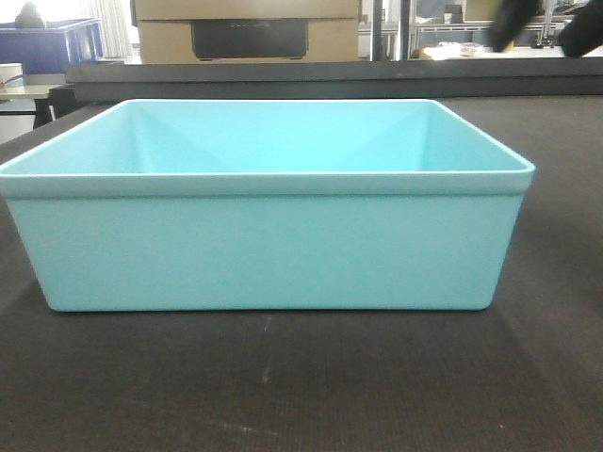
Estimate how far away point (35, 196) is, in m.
0.270
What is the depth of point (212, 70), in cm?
101.6
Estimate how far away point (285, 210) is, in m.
0.279
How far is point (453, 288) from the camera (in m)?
0.300
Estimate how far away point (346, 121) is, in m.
0.485
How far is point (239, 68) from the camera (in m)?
1.018
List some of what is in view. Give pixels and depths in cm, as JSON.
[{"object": "cardboard box with black handle", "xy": [170, 31], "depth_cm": 101.1}, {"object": "black conveyor side rail", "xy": [513, 78], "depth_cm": 99.9}, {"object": "black conveyor belt", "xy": [524, 371], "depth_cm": 26.1}, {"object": "dark blue crate background", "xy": [48, 49], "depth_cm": 31.7}]
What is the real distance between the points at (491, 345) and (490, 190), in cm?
9.3
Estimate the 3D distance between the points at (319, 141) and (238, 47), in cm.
62.5
